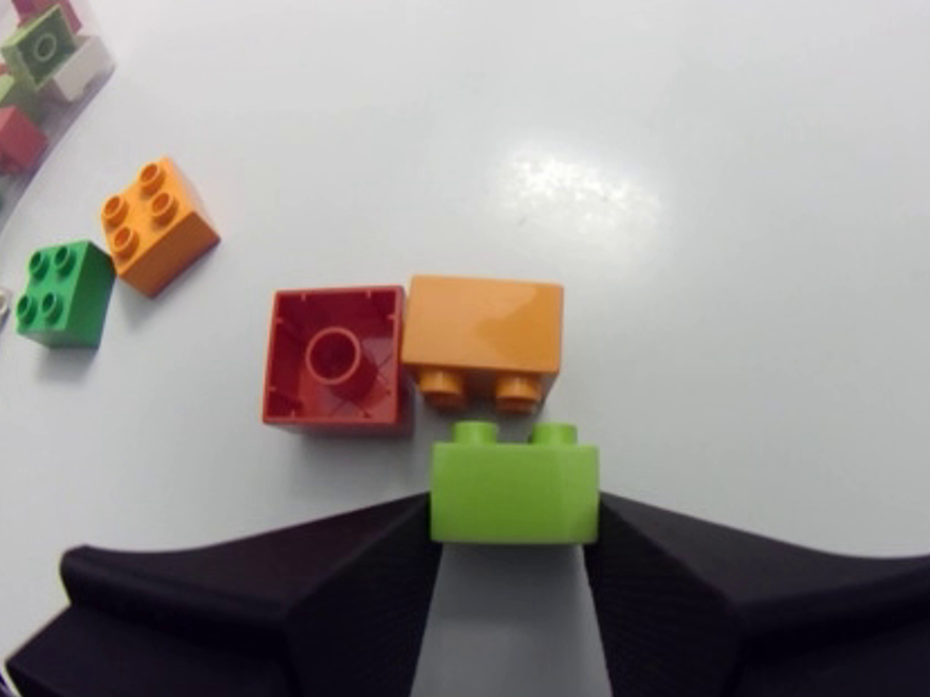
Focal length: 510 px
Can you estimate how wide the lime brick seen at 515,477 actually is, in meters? Approx. 0.019 m.
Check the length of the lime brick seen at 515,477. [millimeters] Approx. 32 mm.
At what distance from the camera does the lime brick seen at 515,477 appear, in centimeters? Approx. 9.5 cm.
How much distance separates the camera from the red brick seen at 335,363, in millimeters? Approx. 116 mm.
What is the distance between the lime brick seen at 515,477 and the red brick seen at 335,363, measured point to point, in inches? Approx. 2.0 in.
